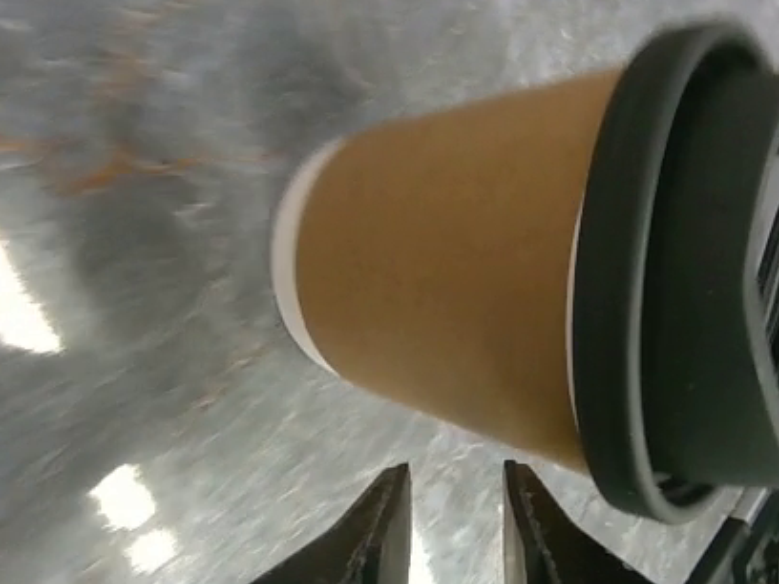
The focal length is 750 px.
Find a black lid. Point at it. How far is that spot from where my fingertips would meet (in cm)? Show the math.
Where the fingertips would meet: pixel (455, 483), depth ≈ 14.9 cm
Black lid: pixel (705, 292), depth ≈ 10.7 cm
Forward = object depth - fingertip depth = 10.7 - 14.9 = -4.2 cm
Right of the fingertips ≈ 3.6 cm
Down from the fingertips ≈ -3.2 cm
Distance = √(forward² + right² + down²) = √((-4.2)² + 3.6² + (-3.2)²) = 6.4 cm
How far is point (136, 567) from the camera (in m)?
0.159
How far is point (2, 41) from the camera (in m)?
0.125
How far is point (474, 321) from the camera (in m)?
0.123
